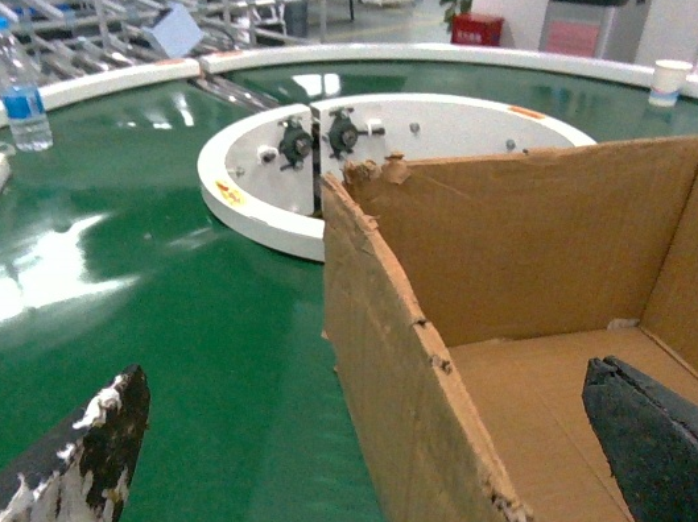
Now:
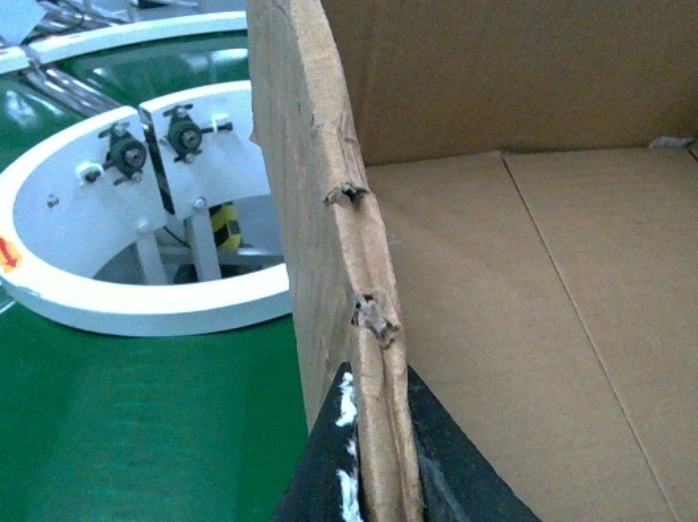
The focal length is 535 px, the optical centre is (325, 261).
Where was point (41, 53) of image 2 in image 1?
[210, 64]
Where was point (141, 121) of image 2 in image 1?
[311, 118]
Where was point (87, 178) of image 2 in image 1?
[265, 158]
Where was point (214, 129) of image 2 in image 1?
[368, 132]
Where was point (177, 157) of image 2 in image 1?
[332, 154]
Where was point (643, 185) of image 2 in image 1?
out of view
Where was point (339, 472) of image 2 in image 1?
on the gripper
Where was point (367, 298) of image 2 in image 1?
moved
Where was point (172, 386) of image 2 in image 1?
hidden
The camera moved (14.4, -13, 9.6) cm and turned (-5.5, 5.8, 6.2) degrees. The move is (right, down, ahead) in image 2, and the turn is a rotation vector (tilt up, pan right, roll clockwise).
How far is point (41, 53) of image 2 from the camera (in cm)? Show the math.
In image 1: (210, 64)
Lens distortion: small
Without the rotation = (210, 64) rotated by (5.5, -5.8, -6.2) degrees = (121, 14)
Disparity in x = 121 - 41 = 80 px
Pixels from centre = 121 - 325 = -204 px
Depth = (focal length · move right - pixels from centre · move ahead) / disparity = (535 · 14.4 - (-204) · 9.6) / 80 = (7704 - (-1958.4)) / 80 = 9662.4 / 80 = 120.8 cm
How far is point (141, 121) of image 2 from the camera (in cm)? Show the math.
In image 1: (311, 118)
Lens distortion: small
Without the rotation = (311, 118) rotated by (5.5, -5.8, -6.2) degrees = (236, 65)
Disparity in x = 236 - 141 = 95 px
Pixels from centre = 236 - 325 = -89 px
Depth = (focal length · move right - pixels from centre · move ahead) / disparity = (535 · 14.4 - (-89) · 9.6) / 95 = (7704 - (-854.4)) / 95 = 8558.4 / 95 = 90.1 cm
